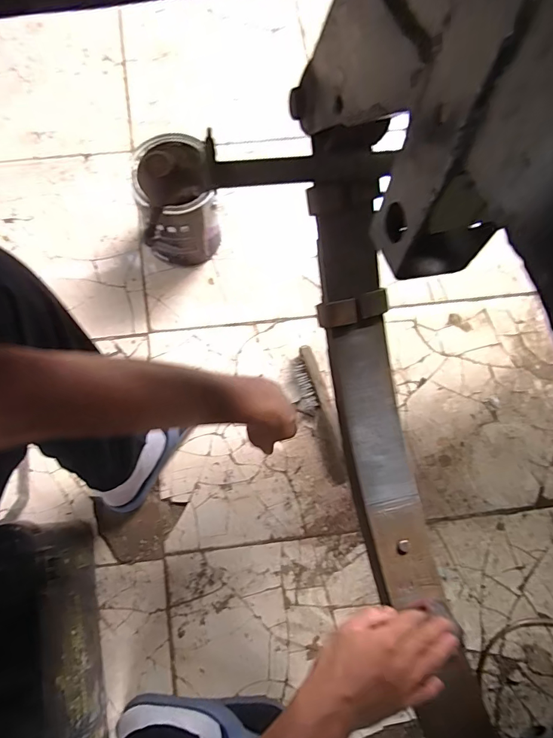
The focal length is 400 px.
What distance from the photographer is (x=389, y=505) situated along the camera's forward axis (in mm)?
450

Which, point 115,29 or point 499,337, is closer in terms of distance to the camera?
point 499,337

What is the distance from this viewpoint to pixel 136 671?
1.774 feet

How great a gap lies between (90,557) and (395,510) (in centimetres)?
46.0

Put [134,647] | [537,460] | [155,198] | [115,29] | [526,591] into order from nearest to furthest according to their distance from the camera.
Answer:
[155,198] < [134,647] < [526,591] < [537,460] < [115,29]

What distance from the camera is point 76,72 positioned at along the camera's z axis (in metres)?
0.878

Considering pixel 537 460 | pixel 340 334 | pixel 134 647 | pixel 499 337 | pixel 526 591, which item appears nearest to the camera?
pixel 340 334

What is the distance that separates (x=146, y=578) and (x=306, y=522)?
0.921 feet

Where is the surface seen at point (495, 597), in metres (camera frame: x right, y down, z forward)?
(0.352, 0.376, 0.649)

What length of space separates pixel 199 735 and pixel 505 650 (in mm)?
489

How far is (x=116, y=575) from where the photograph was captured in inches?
23.25

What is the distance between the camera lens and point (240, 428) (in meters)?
0.705

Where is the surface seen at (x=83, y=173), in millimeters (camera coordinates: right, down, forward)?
(-386, -375, 817)

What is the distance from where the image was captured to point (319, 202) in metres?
0.427

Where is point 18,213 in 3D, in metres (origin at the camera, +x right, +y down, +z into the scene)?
(-0.492, -0.288, 0.763)

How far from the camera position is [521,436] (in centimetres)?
74.2

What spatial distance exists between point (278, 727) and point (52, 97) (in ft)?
3.612

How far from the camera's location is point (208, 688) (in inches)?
21.61

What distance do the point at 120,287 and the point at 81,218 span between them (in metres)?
0.161

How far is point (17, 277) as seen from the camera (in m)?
0.313

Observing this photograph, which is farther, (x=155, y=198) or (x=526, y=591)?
(x=526, y=591)

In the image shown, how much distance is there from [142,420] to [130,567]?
41.5 cm
